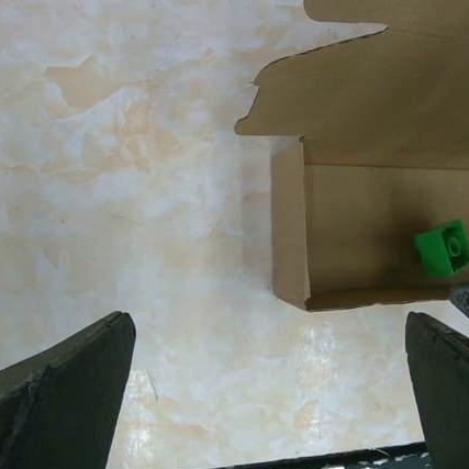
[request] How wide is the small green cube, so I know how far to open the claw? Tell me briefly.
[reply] Something like 1.3 inches.
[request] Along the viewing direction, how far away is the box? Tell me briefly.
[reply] Looks like 9.7 inches.
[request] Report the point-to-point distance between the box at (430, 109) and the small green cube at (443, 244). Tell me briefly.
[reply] Roughly 4.1 inches.
